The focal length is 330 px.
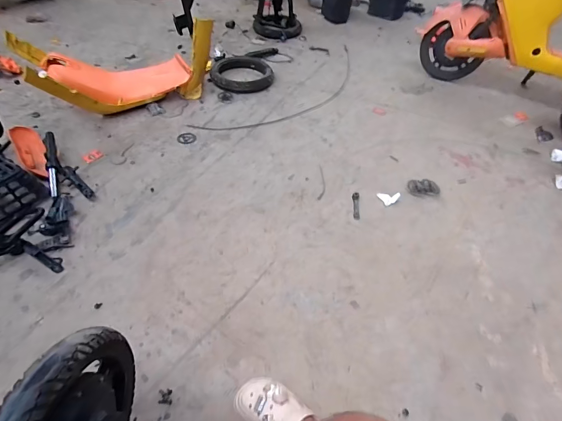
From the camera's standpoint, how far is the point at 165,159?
1.406 m

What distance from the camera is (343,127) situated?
1653 mm

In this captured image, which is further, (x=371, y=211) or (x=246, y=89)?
(x=246, y=89)

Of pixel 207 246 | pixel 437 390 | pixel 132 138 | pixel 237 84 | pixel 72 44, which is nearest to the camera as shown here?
pixel 437 390

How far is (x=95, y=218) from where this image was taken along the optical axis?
115.5 centimetres

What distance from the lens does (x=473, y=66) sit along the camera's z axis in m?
1.936

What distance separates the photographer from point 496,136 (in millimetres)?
1614

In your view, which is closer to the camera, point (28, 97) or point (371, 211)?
point (371, 211)

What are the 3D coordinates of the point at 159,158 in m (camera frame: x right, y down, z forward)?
(-0.525, -0.226, 1.413)

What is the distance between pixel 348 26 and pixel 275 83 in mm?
1121

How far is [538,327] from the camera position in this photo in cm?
98.7

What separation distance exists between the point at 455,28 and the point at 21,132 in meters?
2.217

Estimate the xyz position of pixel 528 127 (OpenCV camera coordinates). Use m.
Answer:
(1.276, -0.431, 1.673)

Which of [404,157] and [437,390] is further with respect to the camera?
[404,157]

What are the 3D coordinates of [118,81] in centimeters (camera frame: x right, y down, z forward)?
(-77.3, -61.3, 155.8)

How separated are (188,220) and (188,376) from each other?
0.521 m

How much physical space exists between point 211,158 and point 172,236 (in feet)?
1.414

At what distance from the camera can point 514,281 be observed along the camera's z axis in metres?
1.089

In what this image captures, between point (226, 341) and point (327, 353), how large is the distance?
28.3cm

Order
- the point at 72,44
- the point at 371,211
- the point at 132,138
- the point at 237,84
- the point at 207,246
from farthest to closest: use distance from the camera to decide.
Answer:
the point at 72,44, the point at 237,84, the point at 132,138, the point at 371,211, the point at 207,246

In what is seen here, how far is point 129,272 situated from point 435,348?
3.062 ft

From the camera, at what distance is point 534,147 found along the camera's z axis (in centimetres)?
157.3

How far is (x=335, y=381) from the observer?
0.859m
